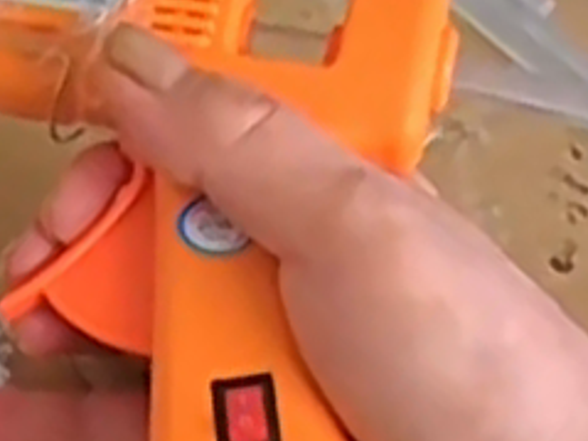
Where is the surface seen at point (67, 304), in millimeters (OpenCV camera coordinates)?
(-42, 15, 277)

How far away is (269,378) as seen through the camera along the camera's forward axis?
262 mm

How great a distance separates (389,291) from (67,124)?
0.079 metres

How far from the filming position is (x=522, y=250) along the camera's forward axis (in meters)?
0.369

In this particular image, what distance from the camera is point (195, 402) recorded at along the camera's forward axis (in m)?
0.262

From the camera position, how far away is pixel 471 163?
14.86 inches

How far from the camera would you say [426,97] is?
11.12 inches

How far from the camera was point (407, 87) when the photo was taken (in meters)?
0.282

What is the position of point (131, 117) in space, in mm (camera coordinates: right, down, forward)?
(-28, -18, 263)

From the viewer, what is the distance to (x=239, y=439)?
25.8 centimetres

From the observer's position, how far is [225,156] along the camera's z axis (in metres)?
0.258

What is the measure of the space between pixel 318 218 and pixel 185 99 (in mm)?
32

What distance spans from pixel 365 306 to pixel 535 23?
180 mm

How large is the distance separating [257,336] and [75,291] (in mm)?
37

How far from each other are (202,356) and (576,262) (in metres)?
0.130

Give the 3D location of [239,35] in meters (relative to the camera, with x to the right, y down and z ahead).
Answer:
(-0.010, -0.034, 0.287)

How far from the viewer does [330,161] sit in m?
0.257
